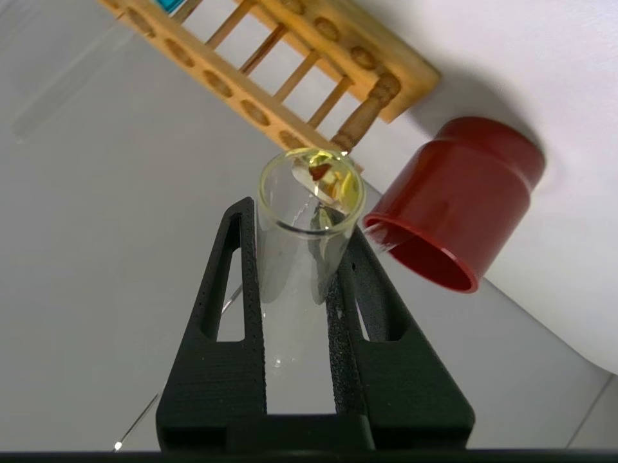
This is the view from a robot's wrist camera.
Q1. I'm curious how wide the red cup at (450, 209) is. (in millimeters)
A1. 73 mm

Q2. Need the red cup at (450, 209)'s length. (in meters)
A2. 0.113 m

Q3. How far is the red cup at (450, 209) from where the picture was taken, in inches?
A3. 9.3 in

